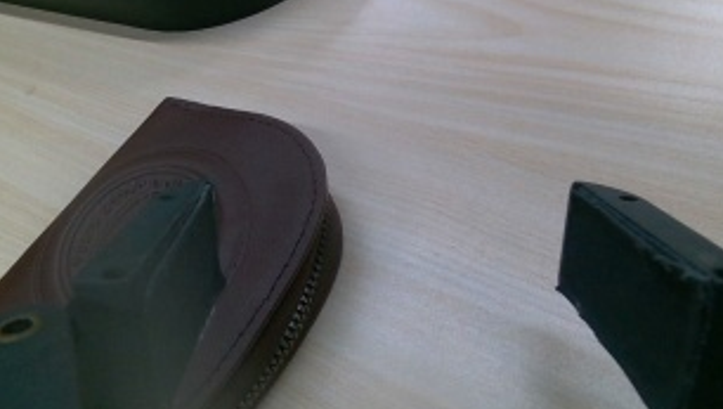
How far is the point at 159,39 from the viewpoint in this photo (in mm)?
235

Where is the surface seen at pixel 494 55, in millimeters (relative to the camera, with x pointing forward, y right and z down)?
(187, 49, -55)

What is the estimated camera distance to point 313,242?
0.443 ft

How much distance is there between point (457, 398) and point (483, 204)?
0.057m

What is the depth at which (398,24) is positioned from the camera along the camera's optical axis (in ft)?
0.675

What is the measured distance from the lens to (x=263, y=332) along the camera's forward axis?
125mm

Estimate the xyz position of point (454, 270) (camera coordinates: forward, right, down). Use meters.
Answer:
(0.150, 0.027, 0.019)

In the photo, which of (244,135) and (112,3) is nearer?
(244,135)

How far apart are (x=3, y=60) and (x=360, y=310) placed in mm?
238

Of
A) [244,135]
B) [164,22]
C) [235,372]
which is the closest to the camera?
[235,372]

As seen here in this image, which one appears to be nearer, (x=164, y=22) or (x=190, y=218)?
(x=190, y=218)

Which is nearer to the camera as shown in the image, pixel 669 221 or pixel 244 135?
pixel 669 221

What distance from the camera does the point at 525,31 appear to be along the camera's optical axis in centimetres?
19.0

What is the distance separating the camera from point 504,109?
174mm

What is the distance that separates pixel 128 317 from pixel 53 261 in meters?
0.098

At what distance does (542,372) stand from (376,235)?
0.059m

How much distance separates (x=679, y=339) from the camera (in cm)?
7.1

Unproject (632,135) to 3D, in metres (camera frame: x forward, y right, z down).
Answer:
(0.160, 0.083, -0.021)

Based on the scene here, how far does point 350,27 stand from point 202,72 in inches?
2.63

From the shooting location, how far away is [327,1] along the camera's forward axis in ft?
0.733

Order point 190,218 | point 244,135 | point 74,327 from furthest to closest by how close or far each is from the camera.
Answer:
point 244,135, point 190,218, point 74,327

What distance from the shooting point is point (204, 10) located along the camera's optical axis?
0.730ft

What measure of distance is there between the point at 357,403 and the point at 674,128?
12.4 cm
